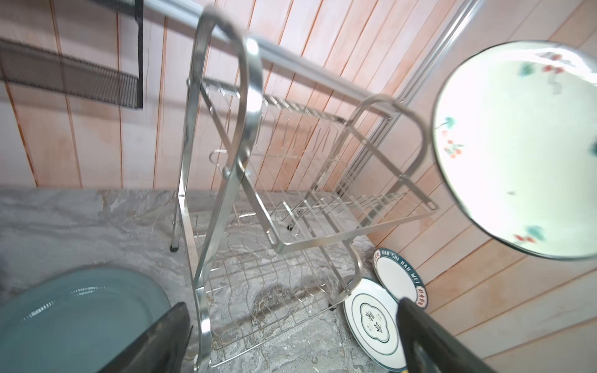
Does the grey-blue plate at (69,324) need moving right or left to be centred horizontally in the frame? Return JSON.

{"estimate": "right"}

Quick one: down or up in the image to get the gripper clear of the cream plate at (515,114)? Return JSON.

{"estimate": "down"}

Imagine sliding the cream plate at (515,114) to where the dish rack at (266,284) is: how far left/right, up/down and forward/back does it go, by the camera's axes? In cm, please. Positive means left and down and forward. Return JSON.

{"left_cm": 27.9, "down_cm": 26.7, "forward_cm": 26.8}

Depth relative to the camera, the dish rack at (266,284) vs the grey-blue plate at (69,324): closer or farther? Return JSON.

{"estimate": "farther"}

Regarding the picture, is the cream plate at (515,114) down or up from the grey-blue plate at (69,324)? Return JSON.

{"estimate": "up"}

